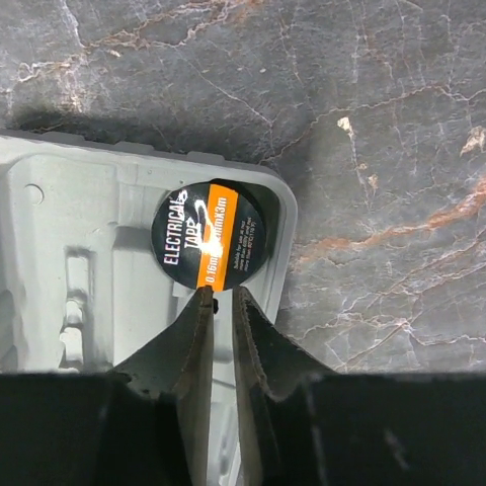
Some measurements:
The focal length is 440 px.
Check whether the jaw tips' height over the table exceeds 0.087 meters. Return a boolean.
false
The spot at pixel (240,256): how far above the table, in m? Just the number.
0.023
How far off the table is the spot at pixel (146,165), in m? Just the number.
0.023
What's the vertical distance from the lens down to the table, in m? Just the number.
0.163
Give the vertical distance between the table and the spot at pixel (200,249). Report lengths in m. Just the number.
0.024
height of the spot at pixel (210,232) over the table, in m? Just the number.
0.023
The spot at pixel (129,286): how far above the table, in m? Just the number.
0.017
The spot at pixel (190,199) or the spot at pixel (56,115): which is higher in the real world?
spot at pixel (190,199)
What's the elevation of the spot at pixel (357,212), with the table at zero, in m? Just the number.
0.000
